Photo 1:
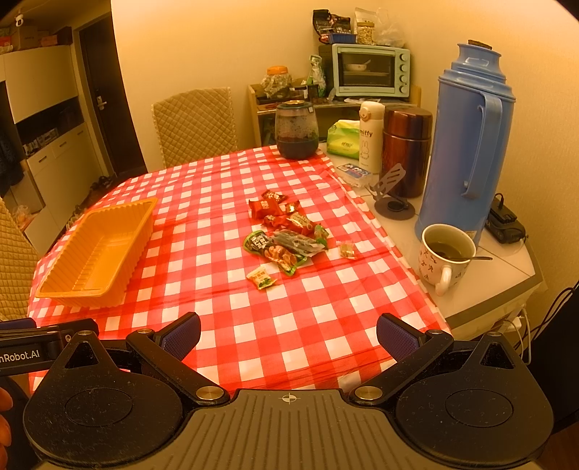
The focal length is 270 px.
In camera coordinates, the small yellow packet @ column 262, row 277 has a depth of 41 centimetres.
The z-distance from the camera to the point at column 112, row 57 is 203 centimetres.
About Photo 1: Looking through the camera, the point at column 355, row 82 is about 120 centimetres away.
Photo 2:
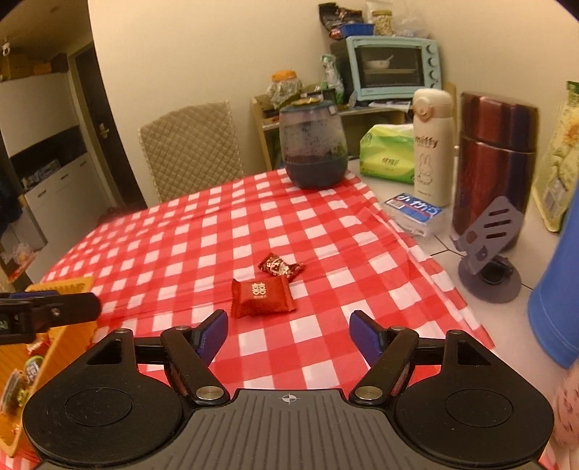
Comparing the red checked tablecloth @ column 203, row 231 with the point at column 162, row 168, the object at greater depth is the point at column 162, row 168.
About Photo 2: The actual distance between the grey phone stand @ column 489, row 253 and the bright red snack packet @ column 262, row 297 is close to 24 centimetres.
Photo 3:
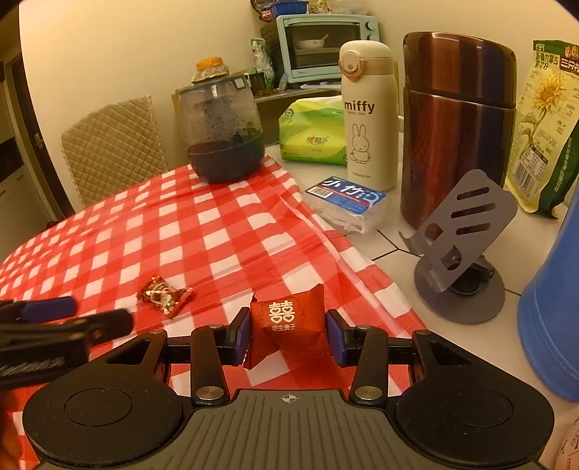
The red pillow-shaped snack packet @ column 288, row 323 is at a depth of 13 centimetres.
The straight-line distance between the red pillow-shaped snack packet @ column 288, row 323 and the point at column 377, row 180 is 25 centimetres.
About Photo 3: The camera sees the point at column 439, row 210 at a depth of 18 centimetres.
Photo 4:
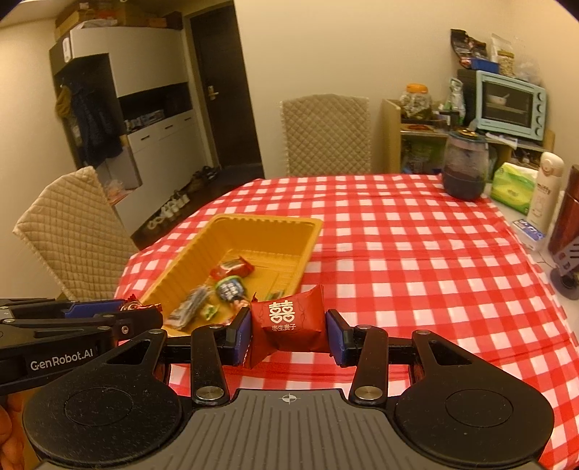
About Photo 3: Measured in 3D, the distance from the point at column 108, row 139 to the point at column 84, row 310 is 93 centimetres.
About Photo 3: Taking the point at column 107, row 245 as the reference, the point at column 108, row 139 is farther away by 51 centimetres.
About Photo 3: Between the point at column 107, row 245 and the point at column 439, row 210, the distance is 40 centimetres.
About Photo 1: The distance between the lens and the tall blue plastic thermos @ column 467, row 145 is 30 centimetres.
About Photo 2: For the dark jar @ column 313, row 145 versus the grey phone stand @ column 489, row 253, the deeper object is the dark jar.
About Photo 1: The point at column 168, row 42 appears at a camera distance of 109 centimetres.
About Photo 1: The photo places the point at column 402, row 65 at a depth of 112 centimetres.
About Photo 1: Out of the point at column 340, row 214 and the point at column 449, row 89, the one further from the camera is the point at column 340, row 214.
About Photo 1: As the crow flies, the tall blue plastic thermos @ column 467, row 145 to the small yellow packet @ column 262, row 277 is 36 centimetres.
